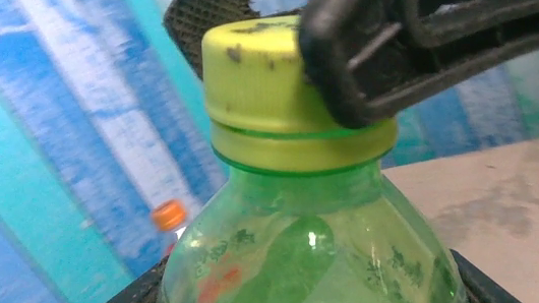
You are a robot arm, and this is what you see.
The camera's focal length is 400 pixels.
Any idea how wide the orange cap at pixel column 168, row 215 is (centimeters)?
Something like 2.8 centimeters.

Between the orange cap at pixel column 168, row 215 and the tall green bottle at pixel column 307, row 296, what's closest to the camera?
Going with the tall green bottle.

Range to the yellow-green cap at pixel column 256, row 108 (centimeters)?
The yellow-green cap at pixel column 256, row 108 sits about 5.8 centimeters away.

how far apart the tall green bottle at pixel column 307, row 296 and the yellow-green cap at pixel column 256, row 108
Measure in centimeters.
Straight line: 3.2 centimeters.

